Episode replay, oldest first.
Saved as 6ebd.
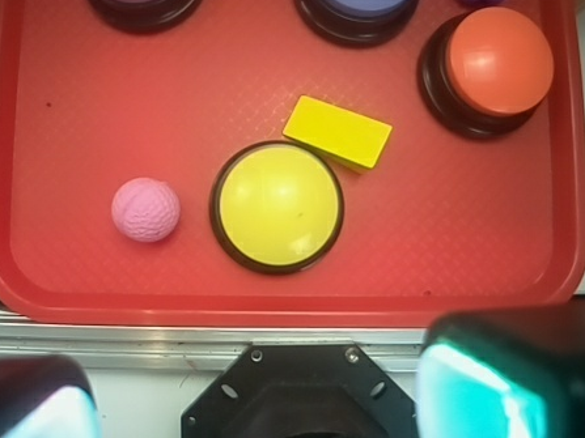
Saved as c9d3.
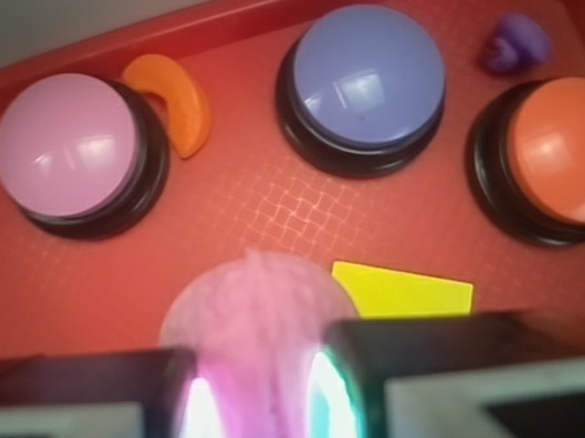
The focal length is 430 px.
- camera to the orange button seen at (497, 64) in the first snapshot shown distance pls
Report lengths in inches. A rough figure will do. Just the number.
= 11
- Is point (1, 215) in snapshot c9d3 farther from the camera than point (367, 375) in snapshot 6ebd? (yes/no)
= No.
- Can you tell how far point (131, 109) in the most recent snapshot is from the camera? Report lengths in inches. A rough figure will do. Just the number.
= 8
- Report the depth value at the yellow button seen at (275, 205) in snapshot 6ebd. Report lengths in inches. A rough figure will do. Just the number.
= 10
